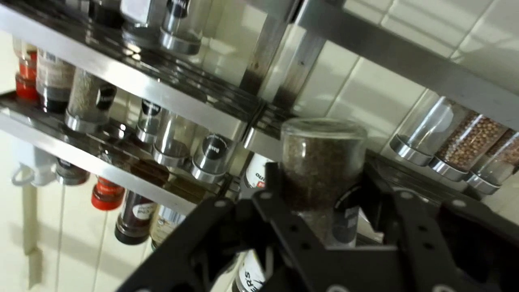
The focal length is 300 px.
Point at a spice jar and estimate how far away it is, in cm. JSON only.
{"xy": [323, 141], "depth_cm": 13.1}
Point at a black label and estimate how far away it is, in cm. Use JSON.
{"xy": [215, 144], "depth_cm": 32.7}
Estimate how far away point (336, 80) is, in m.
0.34
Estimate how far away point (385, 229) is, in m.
0.13
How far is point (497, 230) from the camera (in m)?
0.10
